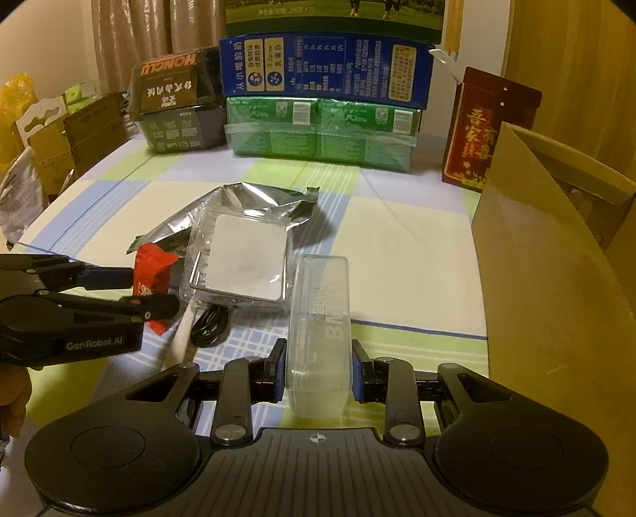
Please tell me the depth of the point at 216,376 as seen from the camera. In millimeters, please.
88mm.
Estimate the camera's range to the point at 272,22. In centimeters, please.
26cm.
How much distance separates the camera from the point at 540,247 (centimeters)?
14cm.
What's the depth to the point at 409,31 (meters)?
0.24m.
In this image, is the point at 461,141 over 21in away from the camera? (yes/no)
No.
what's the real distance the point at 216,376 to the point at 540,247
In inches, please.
7in.
